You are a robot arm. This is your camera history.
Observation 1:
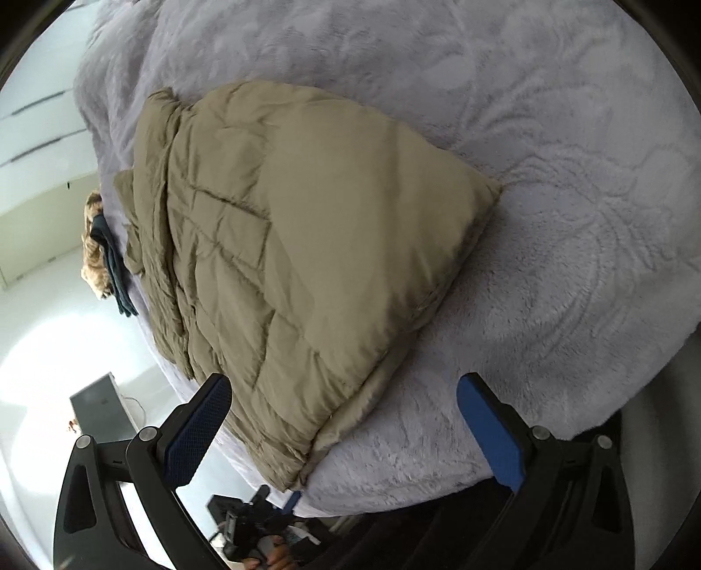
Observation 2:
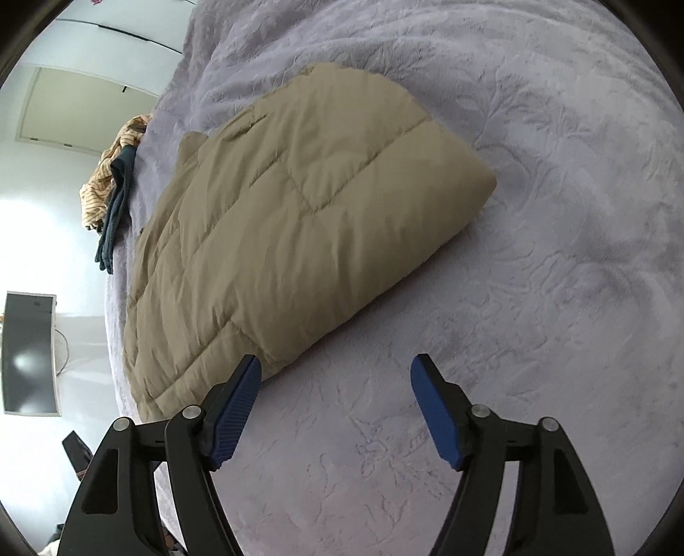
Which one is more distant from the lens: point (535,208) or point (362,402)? point (362,402)
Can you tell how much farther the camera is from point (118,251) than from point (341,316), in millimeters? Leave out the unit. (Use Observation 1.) 604
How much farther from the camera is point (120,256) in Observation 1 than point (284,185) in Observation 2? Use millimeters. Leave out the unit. 574
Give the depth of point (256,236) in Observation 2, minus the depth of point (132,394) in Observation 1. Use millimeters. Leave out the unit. -1128
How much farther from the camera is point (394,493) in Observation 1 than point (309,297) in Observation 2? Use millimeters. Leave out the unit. 34
